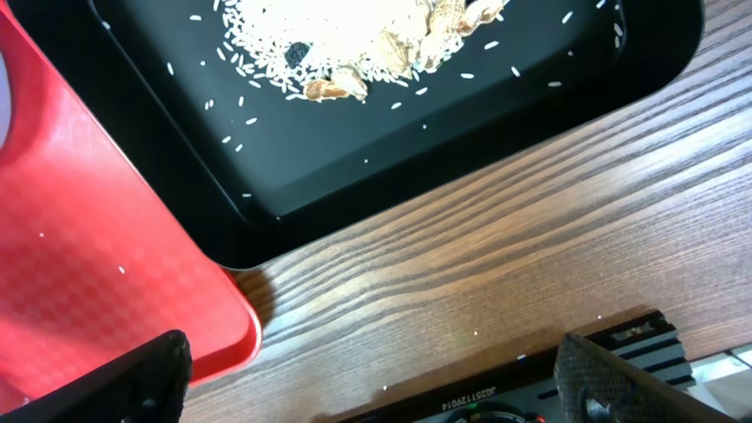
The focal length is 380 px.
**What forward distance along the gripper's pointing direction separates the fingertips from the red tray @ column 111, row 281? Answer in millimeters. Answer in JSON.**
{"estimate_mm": 168}

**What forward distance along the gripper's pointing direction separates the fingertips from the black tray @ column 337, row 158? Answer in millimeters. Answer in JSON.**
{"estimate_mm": 154}

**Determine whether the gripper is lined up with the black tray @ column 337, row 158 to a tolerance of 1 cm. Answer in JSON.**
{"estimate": false}

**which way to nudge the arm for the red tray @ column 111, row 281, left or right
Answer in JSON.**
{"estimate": "left"}

